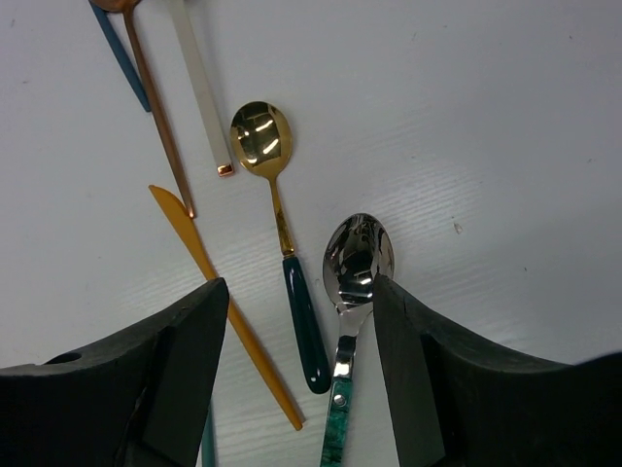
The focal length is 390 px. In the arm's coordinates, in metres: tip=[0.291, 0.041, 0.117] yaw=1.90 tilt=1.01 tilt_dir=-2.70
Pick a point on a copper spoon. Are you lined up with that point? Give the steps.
Copper spoon: pixel (128, 15)
Spot straight below the gripper: (328, 285)
Error right in the image ~ -0.142 m
Error up in the image ~ 0.194 m
Image right, in the arm's axes = (cos(yaw), sin(yaw)) = (cos(1.90), sin(1.90)) = (-0.323, 0.946)
Image up, in the arm's axes = (-sin(yaw), cos(yaw)) = (-0.946, -0.323)
Move = error right * image right + error up * image up = -0.142 * (-0.323, 0.946) + 0.194 * (-0.946, -0.323) = (-0.138, -0.197) m
Goal = tip + move = (0.291, 0.041) + (-0.138, -0.197) = (0.153, -0.156) m
Length of the move = sqrt((-0.138)**2 + (-0.197)**2) = 0.241 m
Lined up (within 0.02 m)? 0.241 >= 0.02, so no
